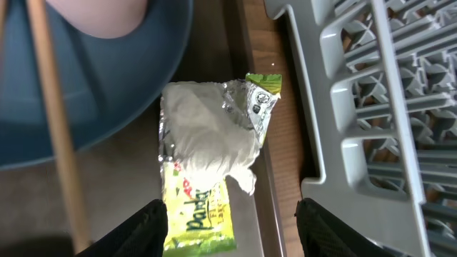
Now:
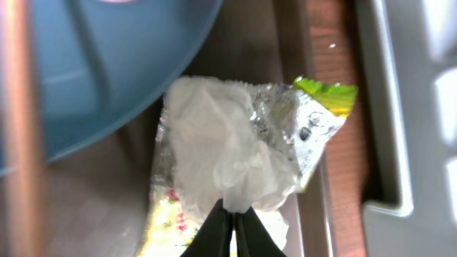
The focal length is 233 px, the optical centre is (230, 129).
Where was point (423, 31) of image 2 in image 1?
[322, 58]
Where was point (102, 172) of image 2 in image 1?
[103, 165]
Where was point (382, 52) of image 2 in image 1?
[303, 70]
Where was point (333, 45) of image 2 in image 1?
[273, 64]
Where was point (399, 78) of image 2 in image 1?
[313, 88]
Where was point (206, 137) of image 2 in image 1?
[181, 133]
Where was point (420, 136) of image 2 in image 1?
[326, 127]
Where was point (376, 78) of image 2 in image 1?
[302, 87]
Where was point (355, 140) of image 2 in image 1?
[293, 134]
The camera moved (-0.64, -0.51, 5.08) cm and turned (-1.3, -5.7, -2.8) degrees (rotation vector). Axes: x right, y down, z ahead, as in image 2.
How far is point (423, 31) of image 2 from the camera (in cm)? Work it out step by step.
Match in image 1: (322, 58)
Lens distortion: small
Corrected for the turn = (322, 58) rotated by (1.3, 5.7, 2.8) degrees = (355, 54)
Shift in x = 355 - 423 = -68 px
Pixels from centre = 355 - 230 = 125 px
Depth = (focal length * move right - pixels from centre * move ahead) / shift = (233 * (-0.64) - 125 * 5.08) / (-68) = (-149.12 - 635) / (-68) = -784.12 / (-68) = 11.5 cm
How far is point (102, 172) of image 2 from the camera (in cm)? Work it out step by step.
Match in image 1: (103, 165)
Lens distortion: small
Corrected for the turn = (103, 165) rotated by (1.3, 5.7, 2.8) degrees = (131, 153)
Shift in x = 131 - 102 = 29 px
Pixels from centre = 131 - 230 = -99 px
Depth = (focal length * move right - pixels from centre * move ahead) / shift = (233 * (-0.64) - (-99) * 5.08) / 29 = (-149.12 - (-502.92)) / 29 = 353.8 / 29 = 12.2 cm
